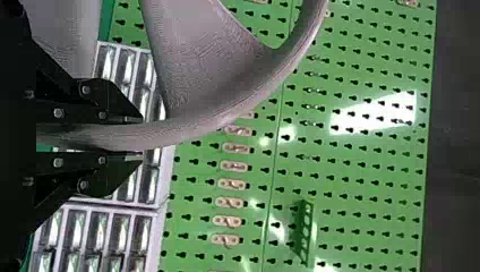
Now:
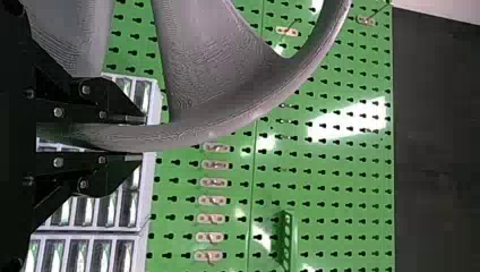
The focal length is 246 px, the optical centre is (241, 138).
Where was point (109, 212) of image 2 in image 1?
[128, 188]
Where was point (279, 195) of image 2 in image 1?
[300, 184]
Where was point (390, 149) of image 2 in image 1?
[423, 142]
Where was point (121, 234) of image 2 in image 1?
[140, 209]
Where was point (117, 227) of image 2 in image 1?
[136, 202]
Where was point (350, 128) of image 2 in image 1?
[380, 118]
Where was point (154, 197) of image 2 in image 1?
[173, 177]
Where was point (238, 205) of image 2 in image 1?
[257, 191]
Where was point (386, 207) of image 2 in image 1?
[414, 205]
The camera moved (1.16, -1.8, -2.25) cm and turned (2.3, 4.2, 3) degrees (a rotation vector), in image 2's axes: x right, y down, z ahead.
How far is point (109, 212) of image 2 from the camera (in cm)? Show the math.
Match in image 1: (128, 188)
Lens distortion: small
Without the rotation = (128, 188) rotated by (-2.3, -4.2, -3) degrees = (107, 207)
Shift in y = 207 - 212 = -5 px, too small to triangulate
Depth by eye ≈ 48.9 cm
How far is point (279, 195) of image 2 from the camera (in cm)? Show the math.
Match in image 1: (300, 184)
Lens distortion: small
Without the rotation = (300, 184) rotated by (-2.3, -4.2, -3) degrees = (284, 191)
Shift in x = 284 - 279 = 5 px, too small to triangulate
Depth by eye ≈ 72.4 cm
